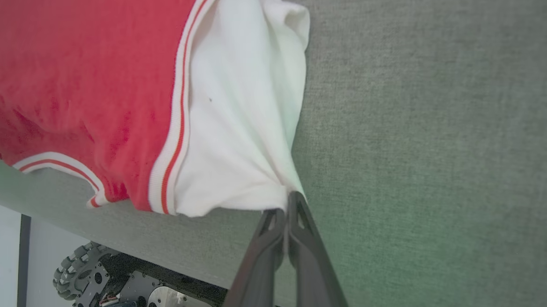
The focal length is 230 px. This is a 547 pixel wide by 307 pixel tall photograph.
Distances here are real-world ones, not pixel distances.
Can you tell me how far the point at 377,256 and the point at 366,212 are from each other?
0.027m

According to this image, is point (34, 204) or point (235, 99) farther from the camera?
point (34, 204)

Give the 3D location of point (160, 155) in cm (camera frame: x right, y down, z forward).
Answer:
(-7.8, 0.2, 16.0)

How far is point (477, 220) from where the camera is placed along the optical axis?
0.364 feet

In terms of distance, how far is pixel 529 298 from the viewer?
105 millimetres

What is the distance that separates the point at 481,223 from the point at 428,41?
9.7 centimetres

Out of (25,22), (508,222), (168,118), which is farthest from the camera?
(25,22)

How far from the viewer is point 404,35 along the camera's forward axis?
11.9 centimetres

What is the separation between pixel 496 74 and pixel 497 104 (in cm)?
1.5

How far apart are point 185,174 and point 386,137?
0.407 feet

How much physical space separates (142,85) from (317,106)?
0.129 metres

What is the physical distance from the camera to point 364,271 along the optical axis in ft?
0.436

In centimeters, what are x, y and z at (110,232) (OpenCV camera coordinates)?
(-15.0, 7.2, 21.1)

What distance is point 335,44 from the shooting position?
0.430 feet

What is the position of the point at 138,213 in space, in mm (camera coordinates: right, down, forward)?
(-113, 51, 194)

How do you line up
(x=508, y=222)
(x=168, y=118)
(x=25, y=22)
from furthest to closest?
(x=25, y=22)
(x=168, y=118)
(x=508, y=222)

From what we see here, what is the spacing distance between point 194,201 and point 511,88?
0.182 meters

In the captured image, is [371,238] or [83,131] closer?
[371,238]

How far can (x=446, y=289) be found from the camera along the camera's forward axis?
0.117m

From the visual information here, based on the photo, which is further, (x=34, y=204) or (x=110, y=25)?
(x=34, y=204)

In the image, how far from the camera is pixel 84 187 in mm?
218

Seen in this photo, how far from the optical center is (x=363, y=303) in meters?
0.134

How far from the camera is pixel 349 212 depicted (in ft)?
0.436
